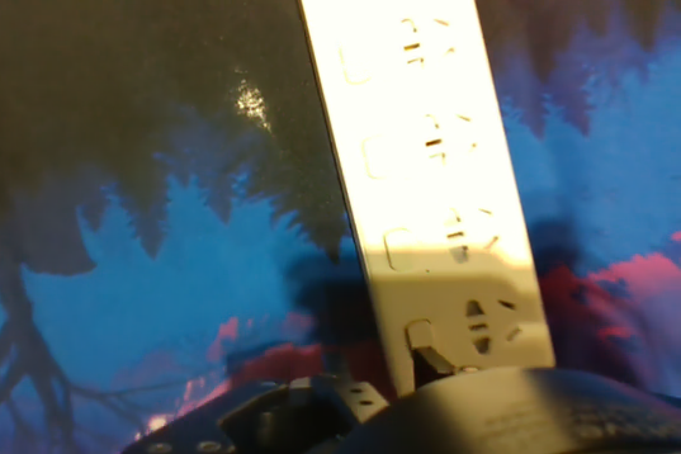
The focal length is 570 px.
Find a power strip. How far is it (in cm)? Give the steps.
Position in the image: (397, 48)
Edge pixels: (348, 200), (510, 164)
Size in pixels = sqrt((510 - 348)^2 + (200 - 164)^2) = 166 px
Actual size: about 7.2 cm
Depth = focal length * actual size / size in pixels = 570 * 7.2 / 166 = 24.7 cm
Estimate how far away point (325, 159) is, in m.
0.280
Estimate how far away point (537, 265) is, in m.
0.281
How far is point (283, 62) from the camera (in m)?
0.277
